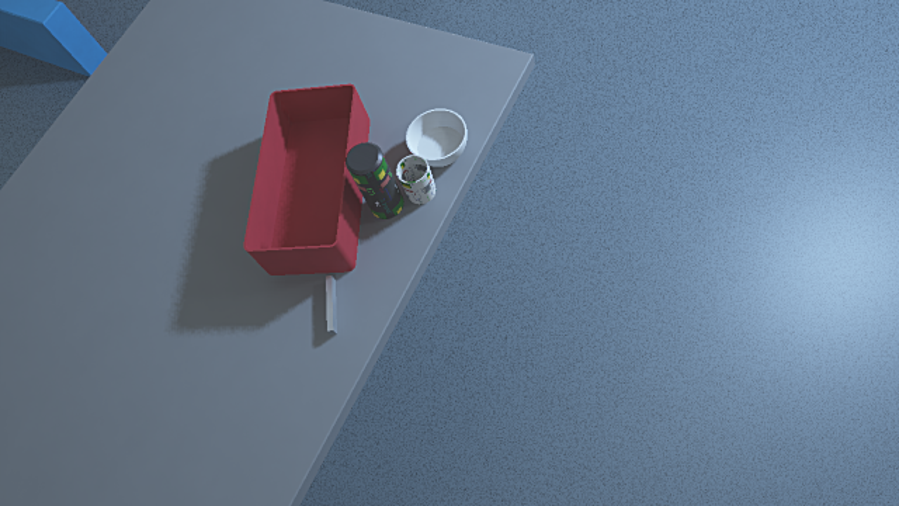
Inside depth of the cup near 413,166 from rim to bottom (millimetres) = 60 millimetres
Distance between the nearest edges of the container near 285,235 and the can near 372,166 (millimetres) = 15 millimetres
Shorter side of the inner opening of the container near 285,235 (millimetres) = 134 millimetres
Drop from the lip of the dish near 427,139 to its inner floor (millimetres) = 31 millimetres
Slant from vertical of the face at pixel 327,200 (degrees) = 90°
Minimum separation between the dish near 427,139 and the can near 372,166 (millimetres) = 52 millimetres
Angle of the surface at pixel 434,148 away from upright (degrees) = 90°
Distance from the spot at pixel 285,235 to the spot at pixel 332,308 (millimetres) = 161 millimetres
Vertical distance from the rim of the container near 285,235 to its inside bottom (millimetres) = 80 millimetres
